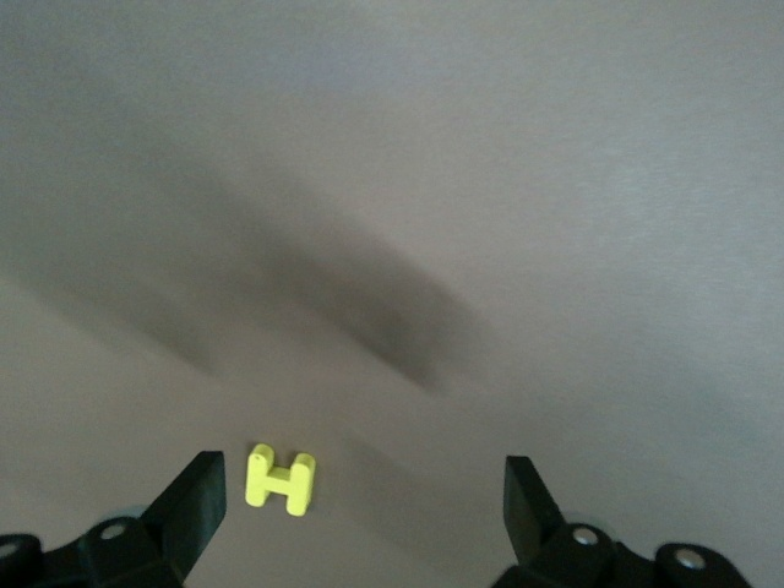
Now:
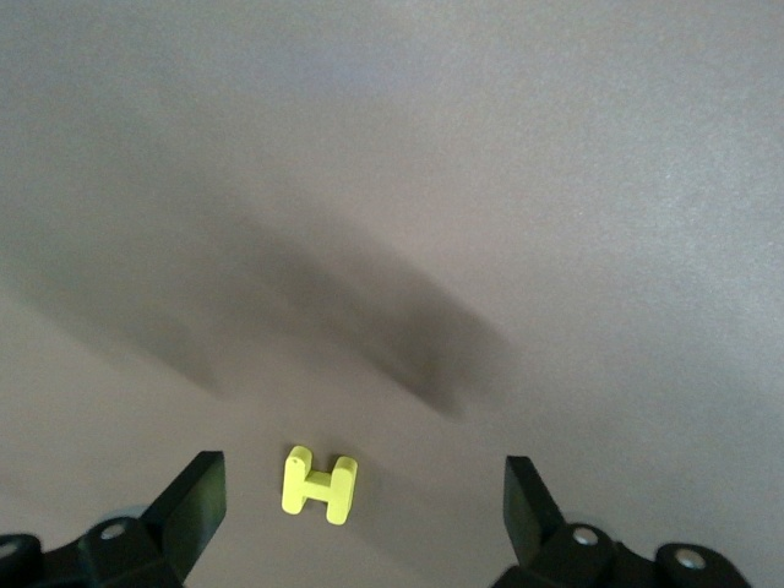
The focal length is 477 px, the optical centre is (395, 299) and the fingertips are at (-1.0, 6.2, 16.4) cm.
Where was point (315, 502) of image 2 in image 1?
[277, 495]
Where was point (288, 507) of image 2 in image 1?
[252, 500]
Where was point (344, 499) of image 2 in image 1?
[304, 492]
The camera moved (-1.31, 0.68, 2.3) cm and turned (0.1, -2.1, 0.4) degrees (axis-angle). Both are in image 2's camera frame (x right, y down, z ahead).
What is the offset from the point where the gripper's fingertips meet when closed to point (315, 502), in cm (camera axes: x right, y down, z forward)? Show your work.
Match in image 1: (277, 495)
Lens distortion: small, but there's too little parallax to triangulate reliably
Depth by eye ≈ 21.5 cm
Right of the camera = (x - centre x) * depth / focal length = (315 - 395) * 21.5 / 477 = -3.6 cm
Down from the camera = (y - centre y) * depth / focal length = (502 - 299) * 21.5 / 477 = 9.1 cm
Offset = (right, down, depth) - fingertips = (-3.6, 9.1, 21.5) - (-1.0, 6.2, 16.4) = (-2.6, 2.9, 5.1) cm
Between the fingers? no
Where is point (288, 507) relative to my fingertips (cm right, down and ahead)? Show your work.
Match in image 1: (252, 500)
Lens distortion: small, but there's too little parallax to triangulate reliably
Depth by eye ≈ 20.7 cm
Right of the camera = (x - centre x) * depth / focal length = (288 - 395) * 20.7 / 477 = -4.6 cm
Down from the camera = (y - centre y) * depth / focal length = (507 - 299) * 20.7 / 477 = 9.0 cm
Offset = (right, down, depth) - fingertips = (-4.6, 9.0, 20.7) - (-1.0, 6.2, 16.4) = (-3.6, 2.8, 4.3) cm
Between the fingers? no
